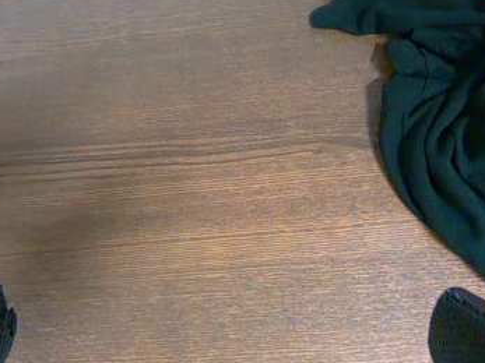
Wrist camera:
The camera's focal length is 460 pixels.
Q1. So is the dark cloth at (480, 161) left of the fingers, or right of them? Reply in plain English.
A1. Right!

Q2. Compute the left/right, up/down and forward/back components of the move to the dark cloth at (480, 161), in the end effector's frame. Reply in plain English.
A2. Go 21.4 cm to the right, 9.7 cm down and 26.4 cm forward.

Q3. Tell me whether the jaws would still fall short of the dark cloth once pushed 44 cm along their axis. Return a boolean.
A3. false

